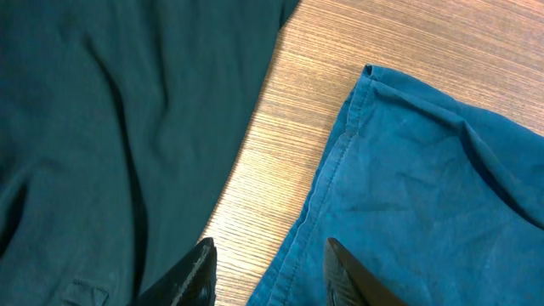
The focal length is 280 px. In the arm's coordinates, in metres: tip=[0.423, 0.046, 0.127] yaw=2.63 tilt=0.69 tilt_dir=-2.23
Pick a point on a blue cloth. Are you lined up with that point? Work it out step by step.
Blue cloth: pixel (408, 187)
Going straight down, the gripper lands at: (250, 231)
Offset right in the image ≈ 0.146 m
Offset up in the image ≈ 0.041 m
Image right, in the arm's axes = (cos(yaw), sin(yaw)) = (cos(2.63), sin(2.63)) = (-0.872, 0.490)
Image up, in the arm's axes = (-sin(yaw), cos(yaw)) = (-0.490, -0.872)
Move = offset right × image right + offset up × image up = 0.146 × (-0.872, 0.490) + 0.041 × (-0.490, -0.872) = (-0.147, 0.036) m
Goal = tip + move = (0.423, 0.046) + (-0.147, 0.036) = (0.276, 0.082) m
Length of the move = √((-0.147)² + 0.036²) = 0.151 m
Lined up (within 0.02 m)? 0.151 ≥ 0.02, so no
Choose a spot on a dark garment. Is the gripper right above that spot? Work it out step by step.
Dark garment: pixel (111, 127)
Going straight down, the gripper lands at: (250, 231)
Offset right in the image ≈ -0.112 m
Offset up in the image ≈ 0.079 m
Image right, in the arm's axes = (cos(yaw), sin(yaw)) = (cos(2.63), sin(2.63)) = (-0.872, 0.490)
Image up, in the arm's axes = (-sin(yaw), cos(yaw)) = (-0.490, -0.872)
Move = offset right × image right + offset up × image up = -0.112 × (-0.872, 0.490) + 0.079 × (-0.490, -0.872) = (0.059, -0.124) m
Goal = tip + move = (0.423, 0.046) + (0.059, -0.124) = (0.482, -0.078) m
Length of the move = √(0.059² + (-0.124)²) = 0.137 m
Lined up (within 0.02 m)? 0.137 ≥ 0.02, so no
